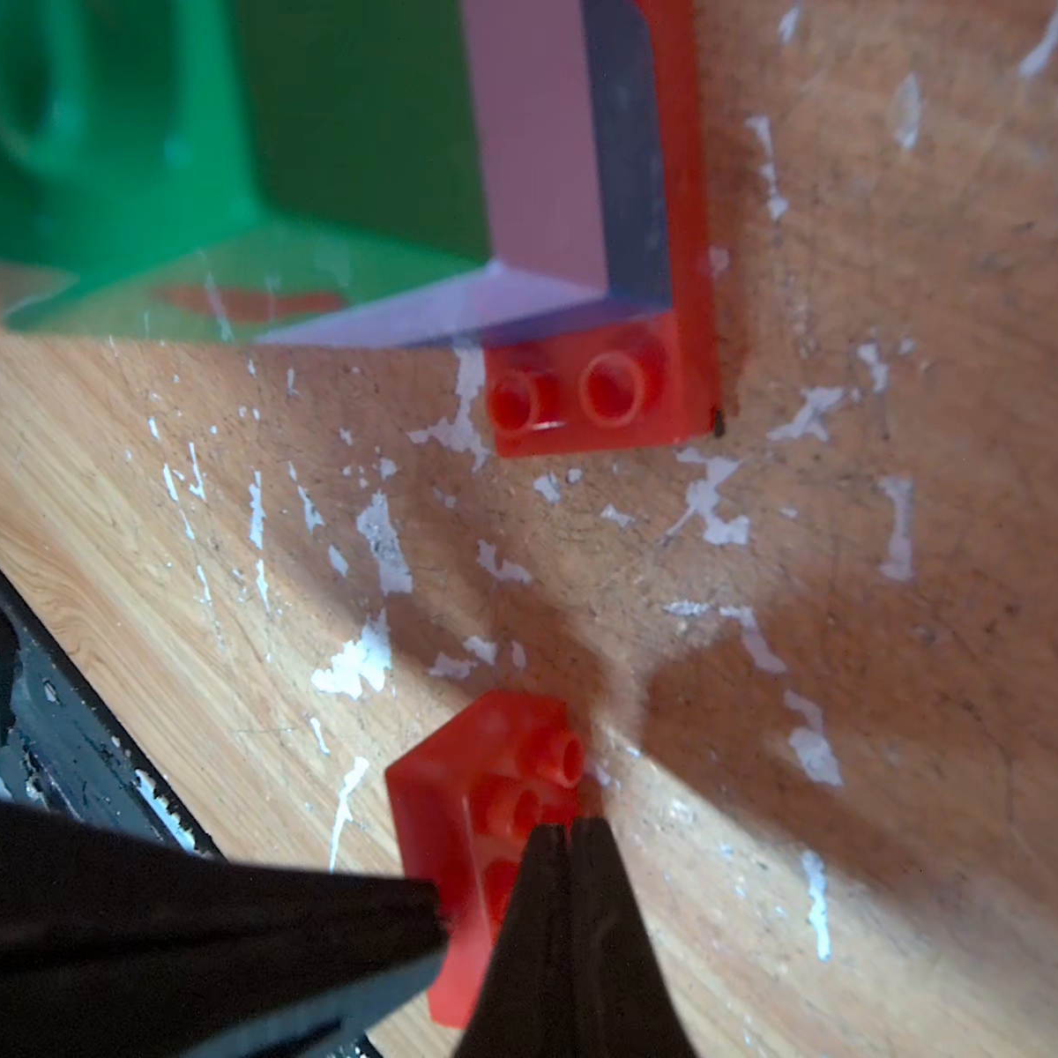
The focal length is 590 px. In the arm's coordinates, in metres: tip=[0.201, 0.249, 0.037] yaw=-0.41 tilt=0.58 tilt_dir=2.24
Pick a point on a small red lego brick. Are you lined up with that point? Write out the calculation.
Small red lego brick: at (491, 777)
Spot straight below the gripper: (636, 773)
Offset right in the image ≈ -0.017 m
Offset up in the image ≈ 0.008 m
Image right, in the arm's axes = (cos(yaw), sin(yaw)) = (cos(-0.41), sin(-0.41)) = (0.917, -0.399)
Image up, in the arm's axes = (-sin(yaw), cos(yaw)) = (0.399, 0.917)
Move = offset right × image right + offset up × image up = -0.017 × (0.917, -0.399) + 0.008 × (0.399, 0.917) = (-0.012, 0.014) m
New position = tip + move = (0.201, 0.249) + (-0.012, 0.014) = (0.189, 0.263) m
Distance to move = √((-0.012)² + 0.014²) = 0.018 m
Lined up (within 0.02 m)? 0.018 < 0.02, so yes
